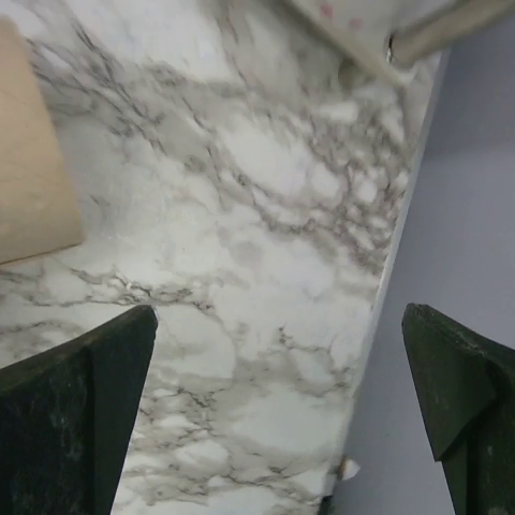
the tan-brown paper roll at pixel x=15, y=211 L/R of the jaws:
Left.
TCP approach offset of the tan-brown paper roll:
5 centimetres.
